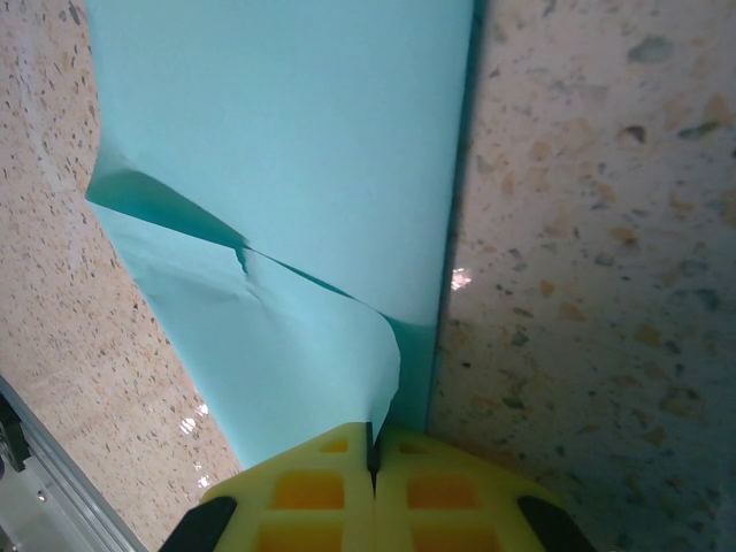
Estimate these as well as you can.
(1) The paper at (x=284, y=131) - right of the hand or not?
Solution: nope
